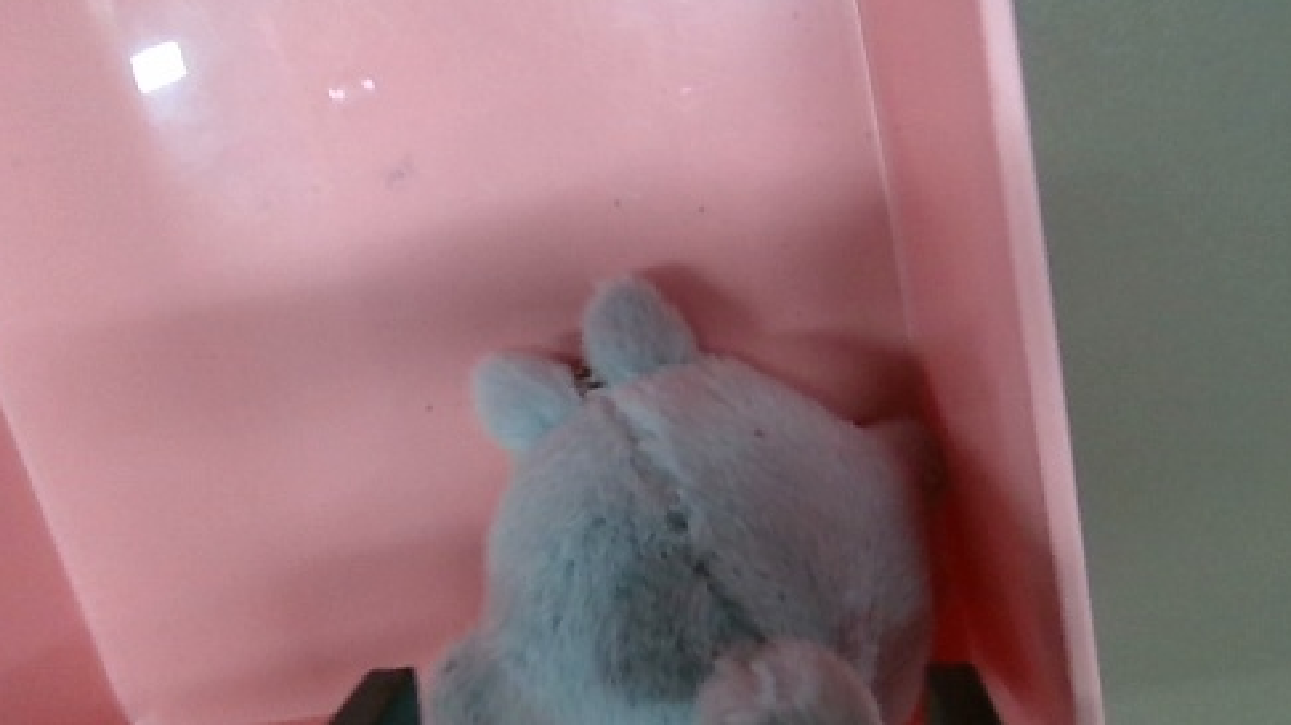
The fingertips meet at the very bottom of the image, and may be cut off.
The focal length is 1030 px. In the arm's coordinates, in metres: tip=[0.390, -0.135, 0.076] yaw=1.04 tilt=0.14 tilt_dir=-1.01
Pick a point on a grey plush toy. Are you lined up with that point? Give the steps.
Grey plush toy: at (699, 638)
Going straight down, the gripper lands at: (674, 683)
Offset right in the image ≈ 0.004 m
Offset up in the image ≈ 0.007 m
Image right, in the arm's axes = (cos(yaw), sin(yaw)) = (cos(1.04), sin(1.04)) = (0.506, 0.862)
Image up, in the arm's axes = (-sin(yaw), cos(yaw)) = (-0.862, 0.506)
Move = offset right · image right + offset up · image up = 0.004 · (0.506, 0.862) + 0.007 · (-0.862, 0.506) = (-0.004, 0.007) m
Goal = tip + move = (0.390, -0.135) + (-0.004, 0.007) = (0.386, -0.128) m
Length of the move = √((-0.004)² + 0.007²) = 0.008 m
Lined up (within 0.02 m)? 0.008 < 0.02, so yes
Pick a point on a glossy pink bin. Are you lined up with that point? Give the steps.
Glossy pink bin: at (336, 27)
Going straight down, the gripper lands at: (674, 683)
Offset right in the image ≈ -0.079 m
Offset up in the image ≈ 0.108 m
Image right, in the arm's axes = (cos(yaw), sin(yaw)) = (cos(1.04), sin(1.04)) = (0.506, 0.862)
Image up, in the arm's axes = (-sin(yaw), cos(yaw)) = (-0.862, 0.506)
Move = offset right · image right + offset up · image up = -0.079 · (0.506, 0.862) + 0.108 · (-0.862, 0.506) = (-0.133, -0.013) m
Goal = tip + move = (0.390, -0.135) + (-0.133, -0.013) = (0.257, -0.148) m
Length of the move = √((-0.133)² + (-0.013)²) = 0.134 m
Lined up (within 0.02 m)? 0.134 ≥ 0.02, so no
